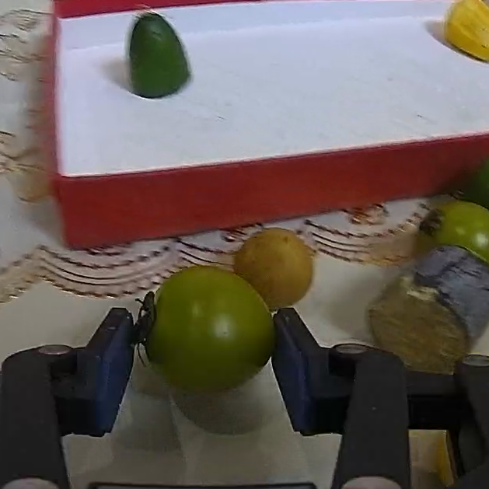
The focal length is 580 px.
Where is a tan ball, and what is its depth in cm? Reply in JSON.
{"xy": [274, 265], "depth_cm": 19.0}
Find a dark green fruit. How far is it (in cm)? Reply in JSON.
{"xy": [157, 55], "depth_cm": 29.1}
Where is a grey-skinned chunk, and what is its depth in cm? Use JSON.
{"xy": [437, 319], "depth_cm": 15.9}
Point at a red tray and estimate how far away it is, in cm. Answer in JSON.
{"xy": [246, 187], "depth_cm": 21.4}
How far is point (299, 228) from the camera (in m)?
0.230
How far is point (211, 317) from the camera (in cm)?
13.3
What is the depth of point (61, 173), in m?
0.199
